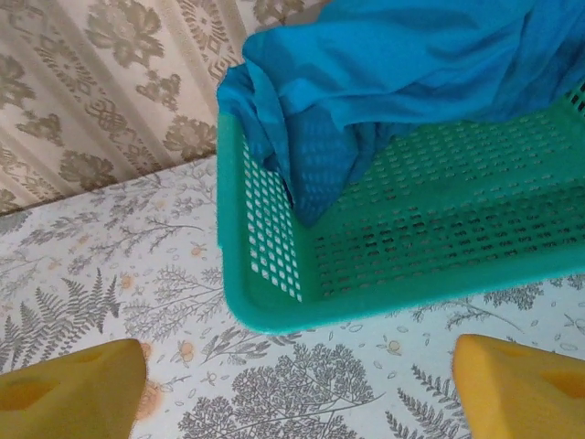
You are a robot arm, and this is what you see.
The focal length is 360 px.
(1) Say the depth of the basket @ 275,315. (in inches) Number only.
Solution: 8
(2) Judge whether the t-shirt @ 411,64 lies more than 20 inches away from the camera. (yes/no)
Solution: no
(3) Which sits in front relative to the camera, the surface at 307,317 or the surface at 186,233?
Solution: surface at 307,317
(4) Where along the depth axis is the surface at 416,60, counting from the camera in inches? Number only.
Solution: 10
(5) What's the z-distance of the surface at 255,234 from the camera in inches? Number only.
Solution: 10
